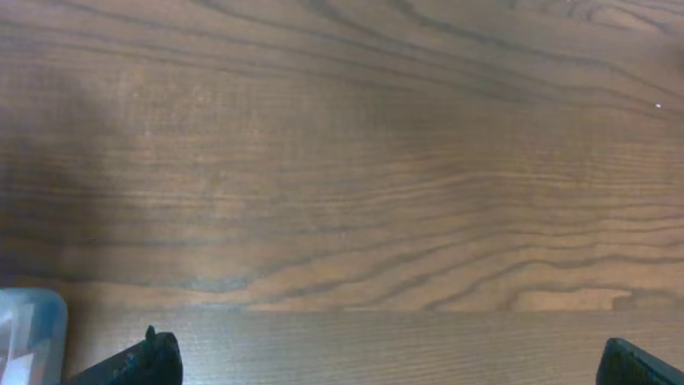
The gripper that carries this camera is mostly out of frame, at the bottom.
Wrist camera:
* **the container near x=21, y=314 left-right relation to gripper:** Left
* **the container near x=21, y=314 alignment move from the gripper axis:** Left: 21.7 cm, then down: 8.4 cm
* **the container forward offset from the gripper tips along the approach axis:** 12.6 cm
